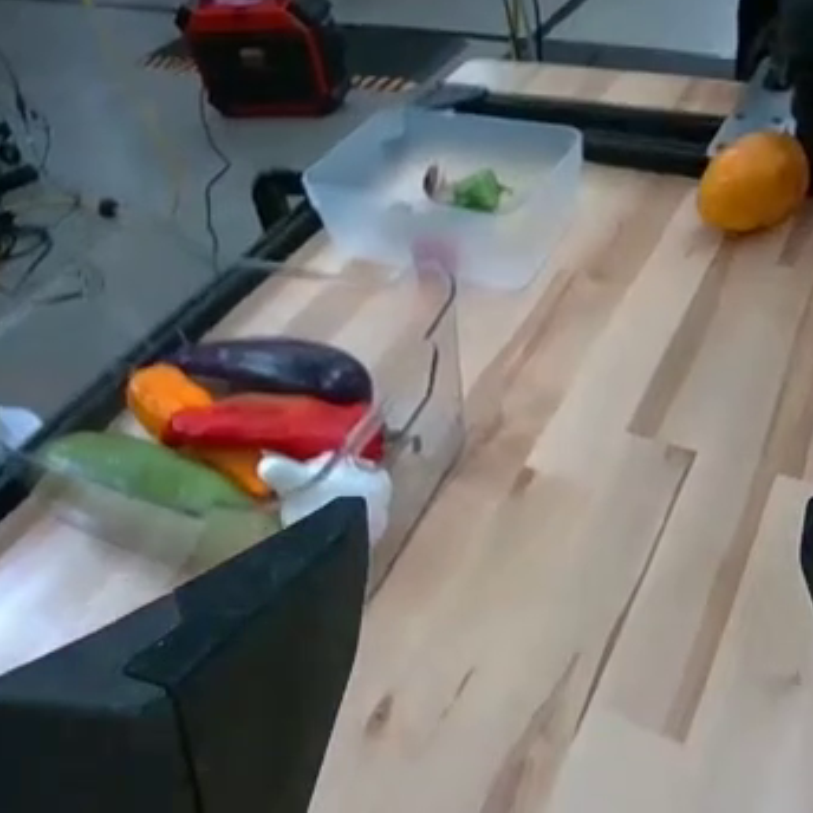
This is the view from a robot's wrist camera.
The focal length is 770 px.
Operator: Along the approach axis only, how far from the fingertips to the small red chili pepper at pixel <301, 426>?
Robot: 28.6 centimetres in the pointing direction.
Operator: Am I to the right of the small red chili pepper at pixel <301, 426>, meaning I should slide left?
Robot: yes
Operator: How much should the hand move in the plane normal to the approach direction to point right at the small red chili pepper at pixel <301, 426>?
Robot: Go 12.9 centimetres to the left and 10.2 centimetres down.
